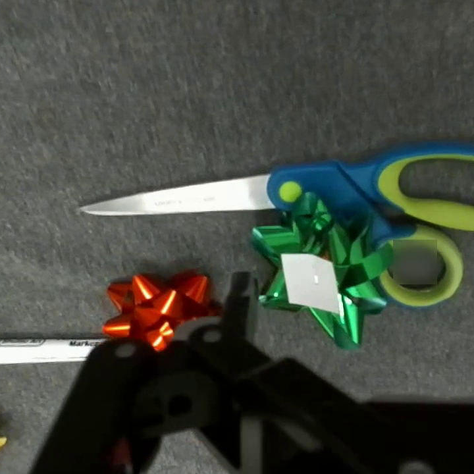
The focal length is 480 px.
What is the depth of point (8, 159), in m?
0.209
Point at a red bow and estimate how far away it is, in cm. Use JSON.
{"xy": [158, 303], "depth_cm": 21.9}
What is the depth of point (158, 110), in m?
0.200
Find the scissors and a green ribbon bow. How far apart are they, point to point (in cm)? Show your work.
Scissors: at (355, 186), depth: about 20.7 cm
Green ribbon bow: at (308, 232), depth: about 20.2 cm
Gap across the image: about 2.8 cm
Depth gap = 20.7 - 20.2 = 0.5 cm
Total distance = sqrt(gap across the image^2 + depth gap^2) = sqrt(2.8^2 + 0.5^2) = 2.8 cm
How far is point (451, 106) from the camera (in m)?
0.200
